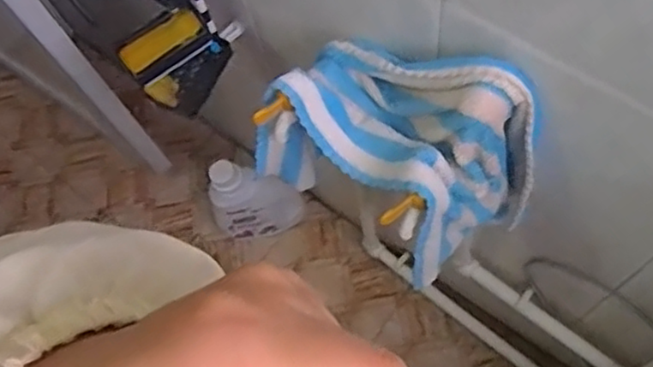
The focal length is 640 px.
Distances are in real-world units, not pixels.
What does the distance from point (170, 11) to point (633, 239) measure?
636 mm

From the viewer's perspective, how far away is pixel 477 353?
4.143 ft

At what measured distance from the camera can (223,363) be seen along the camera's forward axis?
0.492 feet

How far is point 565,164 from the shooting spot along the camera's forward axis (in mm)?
644

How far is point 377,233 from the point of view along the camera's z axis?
50.05 inches

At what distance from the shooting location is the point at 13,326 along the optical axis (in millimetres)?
211

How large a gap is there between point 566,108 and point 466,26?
11.8 centimetres

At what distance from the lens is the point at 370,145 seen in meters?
0.689

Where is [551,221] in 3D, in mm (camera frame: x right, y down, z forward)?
(286, 49, 789)

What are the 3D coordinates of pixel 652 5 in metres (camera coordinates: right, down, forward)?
(0.222, -0.121, 0.410)

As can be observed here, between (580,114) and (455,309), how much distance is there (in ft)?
2.561

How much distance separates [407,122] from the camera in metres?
0.672

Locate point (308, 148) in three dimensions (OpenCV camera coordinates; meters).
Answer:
(-0.018, -0.044, 0.797)

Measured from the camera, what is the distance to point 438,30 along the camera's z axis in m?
0.604

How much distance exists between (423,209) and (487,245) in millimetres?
406

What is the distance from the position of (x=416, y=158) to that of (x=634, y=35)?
234 mm

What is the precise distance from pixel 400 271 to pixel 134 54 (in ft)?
2.271

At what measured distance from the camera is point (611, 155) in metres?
0.583
